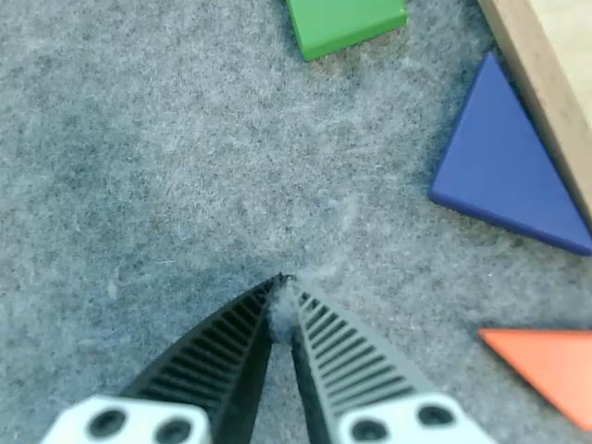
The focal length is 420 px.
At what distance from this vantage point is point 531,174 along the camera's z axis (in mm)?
116

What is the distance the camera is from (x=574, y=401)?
0.359 ft

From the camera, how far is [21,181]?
15.6 cm

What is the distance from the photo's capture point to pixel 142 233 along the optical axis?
0.145 meters

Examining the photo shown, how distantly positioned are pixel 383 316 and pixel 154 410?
0.076 m

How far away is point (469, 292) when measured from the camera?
0.125 meters

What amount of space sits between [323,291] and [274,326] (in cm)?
2.2

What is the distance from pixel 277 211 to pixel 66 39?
0.351 feet

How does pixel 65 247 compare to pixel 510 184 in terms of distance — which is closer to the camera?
pixel 510 184

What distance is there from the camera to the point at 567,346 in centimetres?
11.1

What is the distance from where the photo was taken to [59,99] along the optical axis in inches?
6.17

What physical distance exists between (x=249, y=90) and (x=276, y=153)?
0.024 m

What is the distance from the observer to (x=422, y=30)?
135mm

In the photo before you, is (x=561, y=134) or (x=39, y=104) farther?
(x=39, y=104)

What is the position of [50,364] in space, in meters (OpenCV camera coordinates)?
(-0.086, 0.050, 0.146)

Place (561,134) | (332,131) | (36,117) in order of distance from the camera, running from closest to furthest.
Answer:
(561,134) < (332,131) < (36,117)

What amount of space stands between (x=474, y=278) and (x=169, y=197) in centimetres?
10.2

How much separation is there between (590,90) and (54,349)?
0.627 feet

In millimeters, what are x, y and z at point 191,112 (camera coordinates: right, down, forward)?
(-37, -39, 147)

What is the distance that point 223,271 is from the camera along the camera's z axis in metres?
0.139

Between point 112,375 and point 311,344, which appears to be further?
point 112,375

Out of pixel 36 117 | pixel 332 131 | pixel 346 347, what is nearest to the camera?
pixel 346 347

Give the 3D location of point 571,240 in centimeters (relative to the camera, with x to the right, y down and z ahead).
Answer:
(7.4, 0.5, 11.3)
